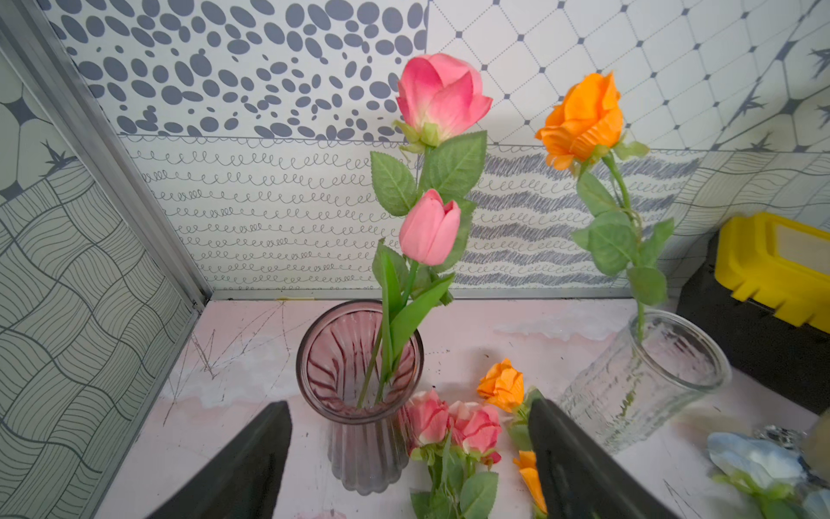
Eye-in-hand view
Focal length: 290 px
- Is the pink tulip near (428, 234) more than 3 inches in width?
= nope
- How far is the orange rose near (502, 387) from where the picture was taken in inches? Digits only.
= 15.2
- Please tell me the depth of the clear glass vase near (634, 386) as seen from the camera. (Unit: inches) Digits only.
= 10.8
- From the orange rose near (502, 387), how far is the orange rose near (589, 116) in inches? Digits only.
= 12.3
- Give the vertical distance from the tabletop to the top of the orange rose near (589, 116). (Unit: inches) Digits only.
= 14.4
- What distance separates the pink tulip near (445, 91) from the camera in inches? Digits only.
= 8.0
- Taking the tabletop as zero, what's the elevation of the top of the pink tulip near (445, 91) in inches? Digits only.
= 14.7
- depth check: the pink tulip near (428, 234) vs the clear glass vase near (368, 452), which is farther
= clear glass vase
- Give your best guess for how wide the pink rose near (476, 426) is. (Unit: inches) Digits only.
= 2.4
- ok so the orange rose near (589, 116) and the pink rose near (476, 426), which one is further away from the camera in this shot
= pink rose
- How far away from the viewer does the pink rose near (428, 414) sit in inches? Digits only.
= 13.8
